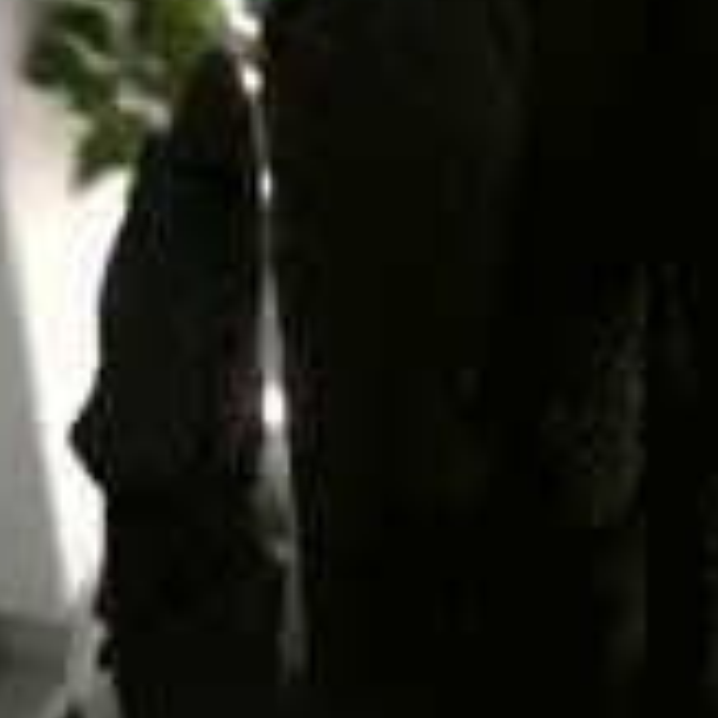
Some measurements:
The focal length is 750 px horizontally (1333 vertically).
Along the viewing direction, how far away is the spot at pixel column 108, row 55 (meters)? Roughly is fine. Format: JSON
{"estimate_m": 2.7}
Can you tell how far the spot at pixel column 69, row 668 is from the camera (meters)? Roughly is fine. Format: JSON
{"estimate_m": 3.2}
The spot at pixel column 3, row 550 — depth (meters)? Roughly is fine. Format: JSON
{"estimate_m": 3.1}
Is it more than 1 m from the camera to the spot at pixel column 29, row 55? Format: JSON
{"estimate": true}
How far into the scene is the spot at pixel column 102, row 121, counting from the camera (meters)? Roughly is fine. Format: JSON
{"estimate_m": 2.8}
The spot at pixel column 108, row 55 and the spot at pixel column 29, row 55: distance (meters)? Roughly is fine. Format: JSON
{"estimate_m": 0.3}
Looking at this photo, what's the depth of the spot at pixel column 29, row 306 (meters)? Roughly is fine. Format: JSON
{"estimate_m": 2.9}
